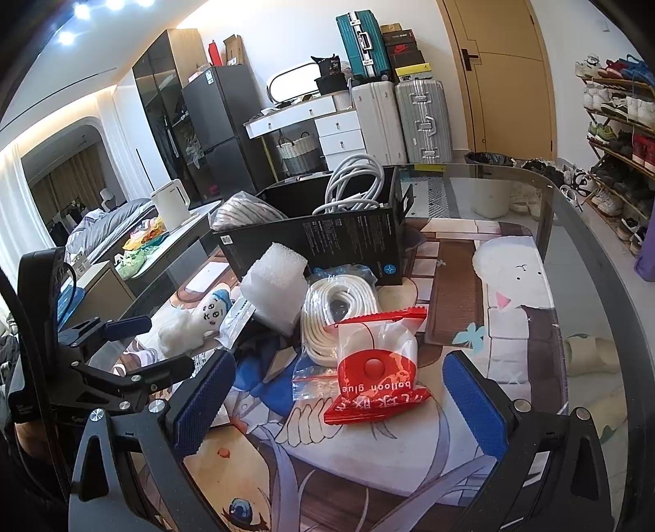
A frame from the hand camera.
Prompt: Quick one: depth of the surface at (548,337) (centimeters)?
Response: 13.5 cm

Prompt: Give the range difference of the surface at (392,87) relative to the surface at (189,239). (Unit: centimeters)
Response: 41.8 cm

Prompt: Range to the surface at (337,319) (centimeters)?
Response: 18.3 cm

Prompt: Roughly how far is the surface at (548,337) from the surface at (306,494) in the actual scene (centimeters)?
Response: 19.4 cm

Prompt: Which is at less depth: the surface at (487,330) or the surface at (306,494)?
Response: The surface at (306,494)

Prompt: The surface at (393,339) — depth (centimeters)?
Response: 14.0 cm

